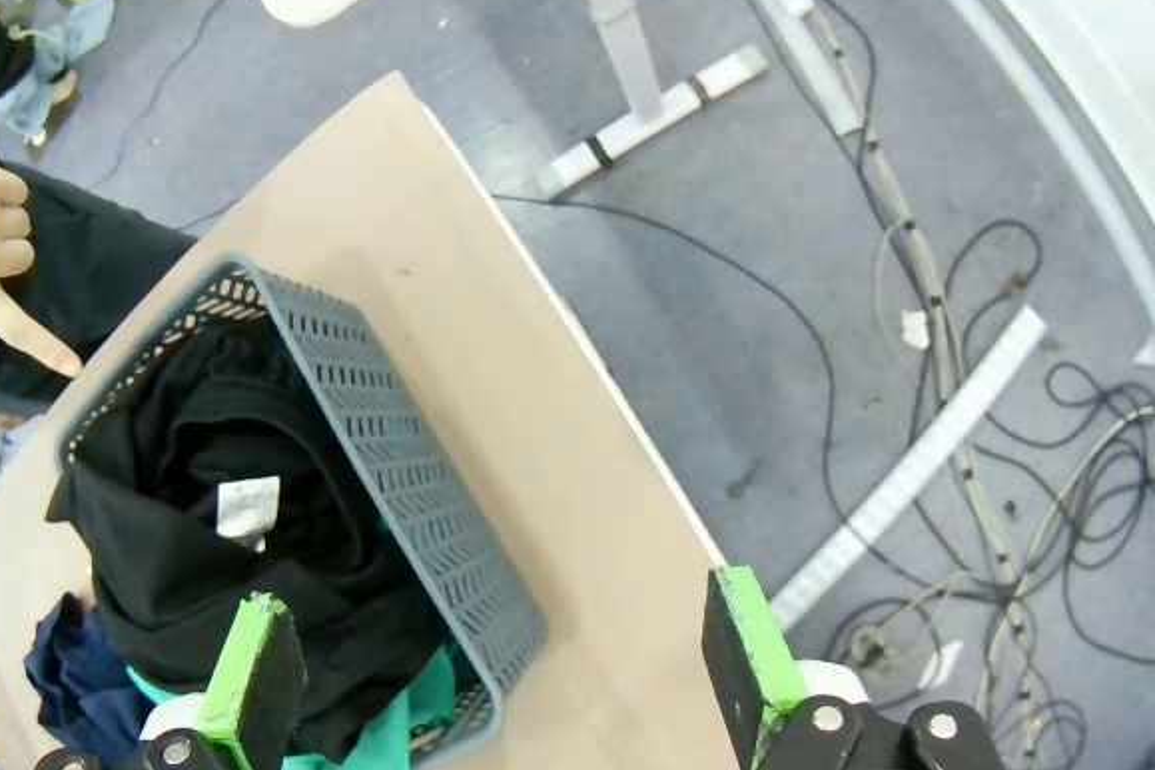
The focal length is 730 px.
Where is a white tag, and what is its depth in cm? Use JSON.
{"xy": [244, 501], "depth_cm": 36.4}
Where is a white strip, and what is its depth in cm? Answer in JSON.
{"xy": [936, 445], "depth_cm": 113.4}
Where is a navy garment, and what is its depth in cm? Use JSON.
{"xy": [92, 711], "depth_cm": 50.1}
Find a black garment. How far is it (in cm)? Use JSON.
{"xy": [226, 411], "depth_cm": 35.7}
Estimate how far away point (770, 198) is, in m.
1.222
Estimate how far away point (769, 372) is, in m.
1.238
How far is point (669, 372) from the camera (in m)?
1.292
